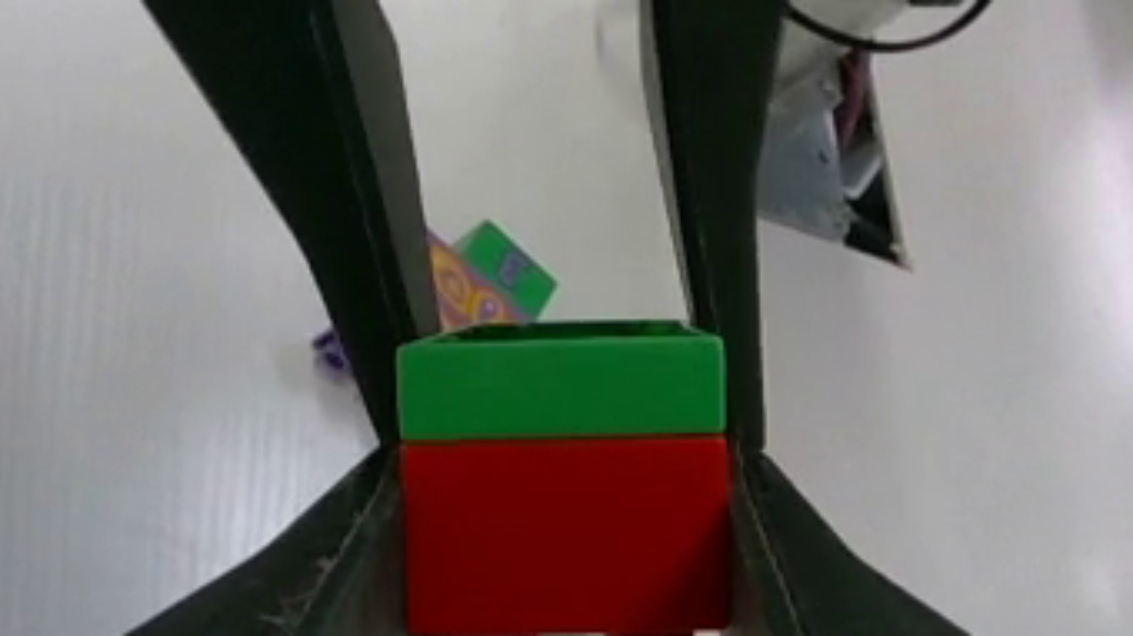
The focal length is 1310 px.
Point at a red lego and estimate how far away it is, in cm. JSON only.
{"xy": [578, 534], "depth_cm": 12.7}
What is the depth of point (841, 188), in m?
0.578
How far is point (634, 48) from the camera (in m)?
0.535
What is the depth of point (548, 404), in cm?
12.7
